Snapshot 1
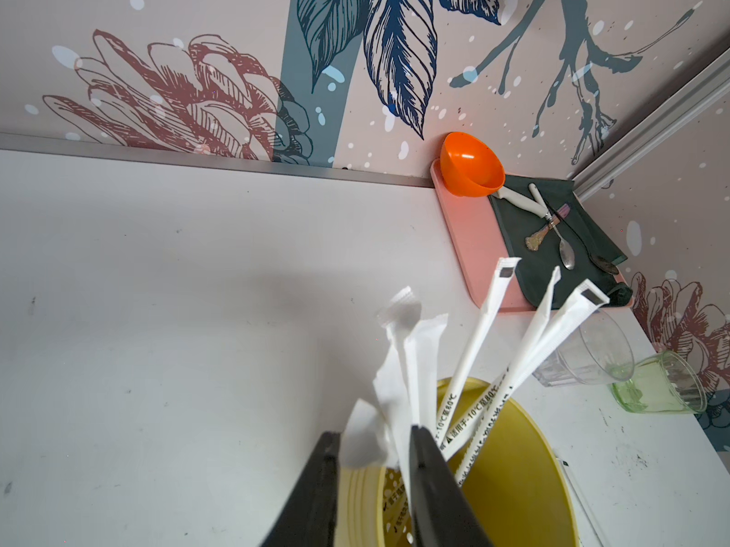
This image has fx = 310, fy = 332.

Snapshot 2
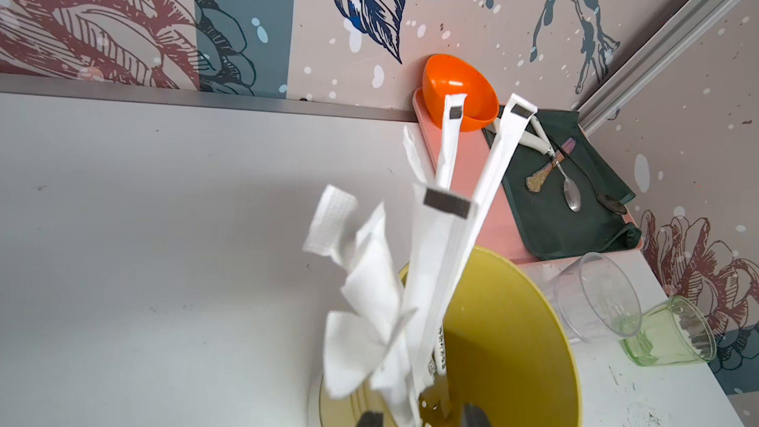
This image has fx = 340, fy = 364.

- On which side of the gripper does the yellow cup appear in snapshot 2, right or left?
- right
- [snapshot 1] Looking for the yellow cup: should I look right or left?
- right
